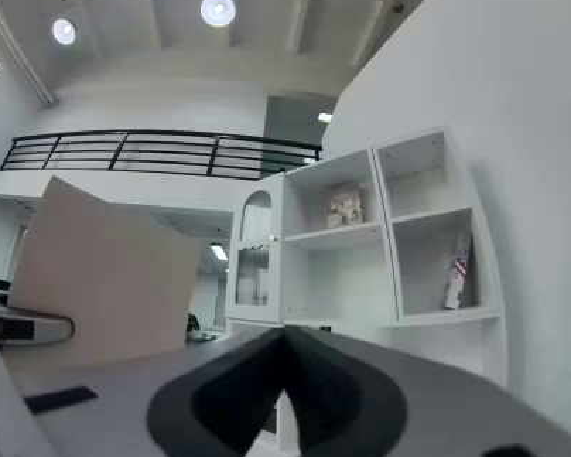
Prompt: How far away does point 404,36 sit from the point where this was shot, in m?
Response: 1.095 m

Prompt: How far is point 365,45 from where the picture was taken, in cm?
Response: 341.3 cm

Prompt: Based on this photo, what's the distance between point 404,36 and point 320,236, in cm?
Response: 165.0 cm

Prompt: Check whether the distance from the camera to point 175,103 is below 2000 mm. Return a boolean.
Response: false

